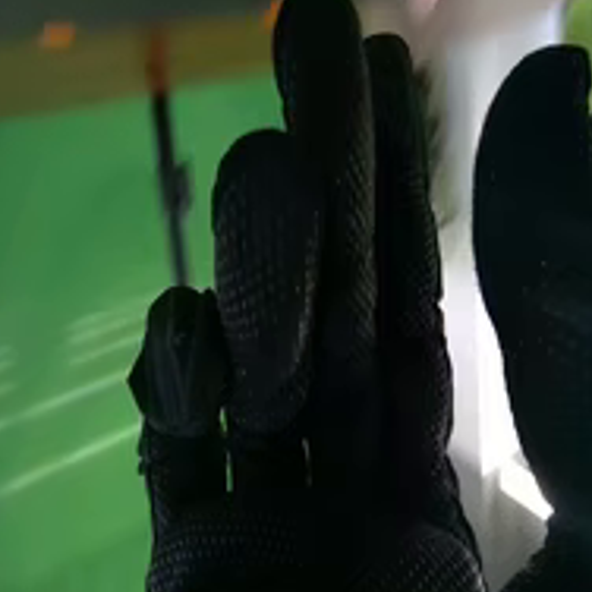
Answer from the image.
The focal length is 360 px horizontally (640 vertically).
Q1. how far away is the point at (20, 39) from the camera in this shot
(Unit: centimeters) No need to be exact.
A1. 21cm

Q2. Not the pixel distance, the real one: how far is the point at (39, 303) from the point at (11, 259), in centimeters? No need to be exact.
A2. 10cm

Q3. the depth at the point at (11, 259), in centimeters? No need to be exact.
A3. 101cm

